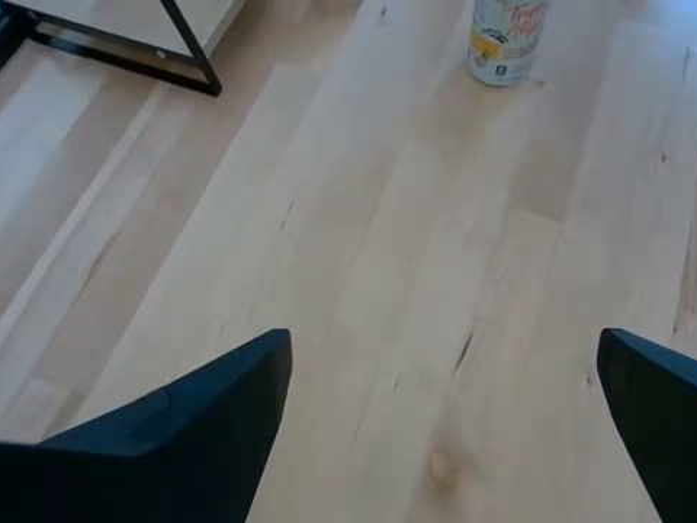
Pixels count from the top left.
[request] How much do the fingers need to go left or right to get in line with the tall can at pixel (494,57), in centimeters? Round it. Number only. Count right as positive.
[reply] +7
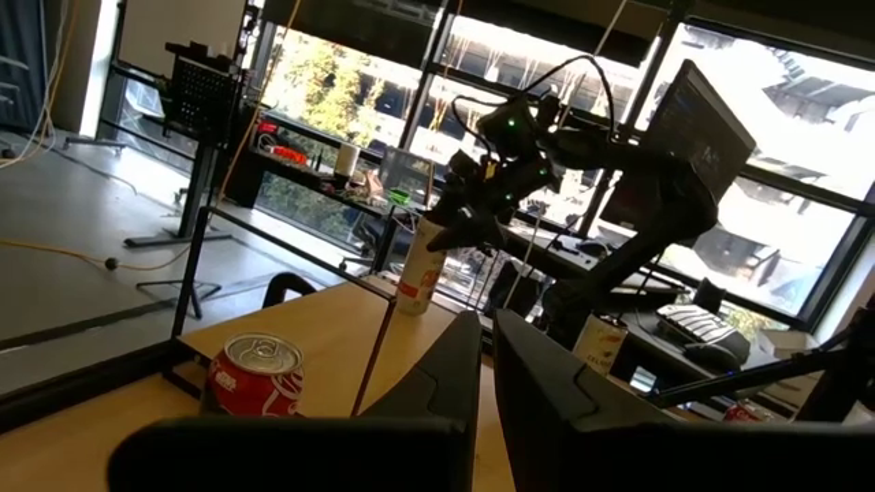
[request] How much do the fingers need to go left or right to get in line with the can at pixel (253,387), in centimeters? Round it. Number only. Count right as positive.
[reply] -13
